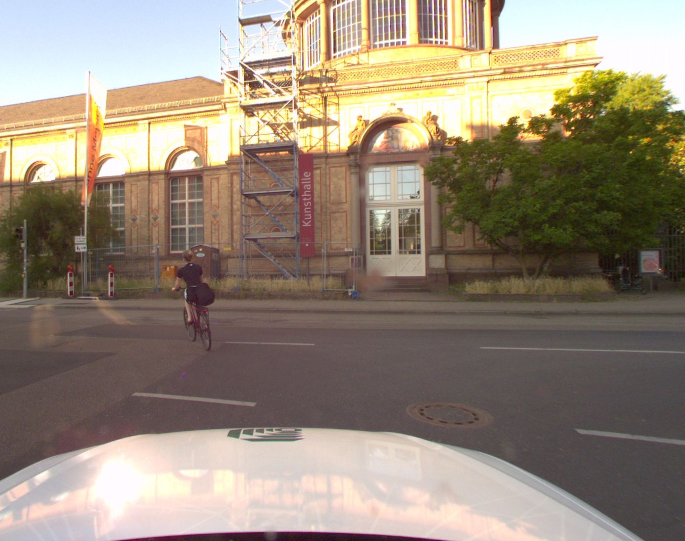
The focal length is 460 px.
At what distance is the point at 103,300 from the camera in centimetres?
1749

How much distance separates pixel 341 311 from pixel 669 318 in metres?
8.88

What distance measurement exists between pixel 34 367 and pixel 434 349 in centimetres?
638

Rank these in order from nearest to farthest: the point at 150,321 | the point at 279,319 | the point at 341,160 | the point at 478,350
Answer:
the point at 478,350 → the point at 150,321 → the point at 279,319 → the point at 341,160

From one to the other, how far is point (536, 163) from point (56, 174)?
24964mm

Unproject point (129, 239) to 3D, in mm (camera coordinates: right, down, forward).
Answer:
(-12042, -1706, 24003)

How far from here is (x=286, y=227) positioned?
22.1 meters

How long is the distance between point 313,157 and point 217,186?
716cm

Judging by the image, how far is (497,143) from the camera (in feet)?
62.3

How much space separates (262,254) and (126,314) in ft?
31.1

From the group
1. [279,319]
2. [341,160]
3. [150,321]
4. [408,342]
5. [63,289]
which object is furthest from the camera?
[341,160]

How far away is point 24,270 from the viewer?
63.0 ft

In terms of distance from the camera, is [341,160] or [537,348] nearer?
[537,348]

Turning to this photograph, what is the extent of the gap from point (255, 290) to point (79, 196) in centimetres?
1065

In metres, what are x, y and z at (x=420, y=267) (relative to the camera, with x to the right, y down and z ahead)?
(3.41, -0.15, 22.19)

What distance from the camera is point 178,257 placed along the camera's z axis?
928 inches

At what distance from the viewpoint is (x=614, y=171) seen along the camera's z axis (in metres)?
17.3

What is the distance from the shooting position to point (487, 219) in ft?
56.2

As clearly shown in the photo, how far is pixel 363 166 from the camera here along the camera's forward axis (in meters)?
21.9

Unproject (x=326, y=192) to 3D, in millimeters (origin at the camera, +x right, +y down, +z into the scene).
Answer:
(-930, -3716, 22011)

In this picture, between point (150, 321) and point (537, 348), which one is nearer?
point (537, 348)

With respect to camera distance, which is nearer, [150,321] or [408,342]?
[408,342]

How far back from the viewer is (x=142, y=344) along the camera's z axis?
26.6 ft
